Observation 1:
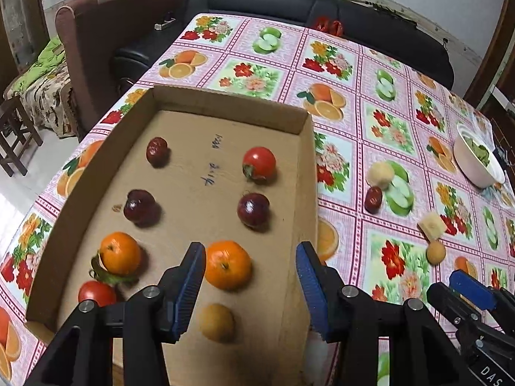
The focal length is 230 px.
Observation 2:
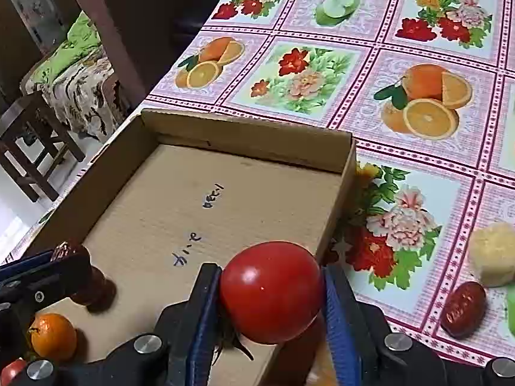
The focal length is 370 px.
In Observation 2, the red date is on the right.
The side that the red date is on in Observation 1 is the left.
